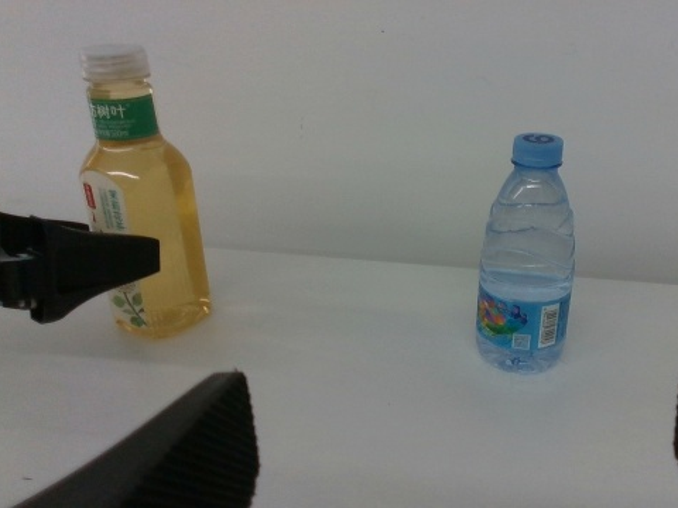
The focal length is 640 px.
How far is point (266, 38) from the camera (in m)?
0.602
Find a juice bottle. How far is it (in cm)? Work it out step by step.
Position in the image: (140, 212)
Endpoints: (108, 46), (169, 336)
Apparent span = sqrt((169 - 108)^2 + (336 - 46)^2) = 296 px
Real span ≈ 21.1 cm
Depth = focal length * real span / apparent span = 640 * 21.1 / 296 = 45.6 cm
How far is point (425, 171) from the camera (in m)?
0.647
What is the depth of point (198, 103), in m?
0.636
